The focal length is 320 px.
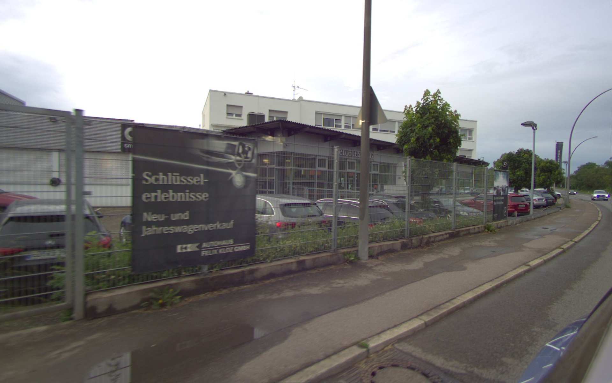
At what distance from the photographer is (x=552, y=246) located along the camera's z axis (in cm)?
809

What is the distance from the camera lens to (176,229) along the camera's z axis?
3962 millimetres

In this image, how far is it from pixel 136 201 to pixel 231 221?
1250 millimetres

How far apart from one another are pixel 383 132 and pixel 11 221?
40.3m

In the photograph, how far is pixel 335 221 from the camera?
19.3 ft

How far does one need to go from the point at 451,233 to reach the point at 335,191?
468 centimetres

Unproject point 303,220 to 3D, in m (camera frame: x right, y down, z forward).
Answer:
(0.03, 0.62, 6.39)

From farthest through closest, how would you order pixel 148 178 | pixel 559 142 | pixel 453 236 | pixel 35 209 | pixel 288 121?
pixel 559 142 > pixel 288 121 > pixel 453 236 > pixel 148 178 > pixel 35 209

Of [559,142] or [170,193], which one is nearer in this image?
[170,193]

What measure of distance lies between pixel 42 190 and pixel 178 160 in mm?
1380

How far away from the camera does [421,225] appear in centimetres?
809

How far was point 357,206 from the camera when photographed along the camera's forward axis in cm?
623

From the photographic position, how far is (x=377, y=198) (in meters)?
6.70

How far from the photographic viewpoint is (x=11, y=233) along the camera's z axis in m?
3.04

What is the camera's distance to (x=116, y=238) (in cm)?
375

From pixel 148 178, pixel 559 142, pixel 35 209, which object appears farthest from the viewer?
pixel 559 142

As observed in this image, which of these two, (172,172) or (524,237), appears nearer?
(172,172)

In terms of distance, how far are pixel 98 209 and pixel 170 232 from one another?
814 millimetres

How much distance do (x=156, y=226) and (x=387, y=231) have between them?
500cm

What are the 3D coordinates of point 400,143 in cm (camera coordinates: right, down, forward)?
(394, -172, 1265)

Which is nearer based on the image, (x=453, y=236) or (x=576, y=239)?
(x=453, y=236)

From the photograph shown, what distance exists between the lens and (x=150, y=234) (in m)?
3.80

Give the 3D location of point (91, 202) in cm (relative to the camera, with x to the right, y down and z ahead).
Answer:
(-229, 15, 345)
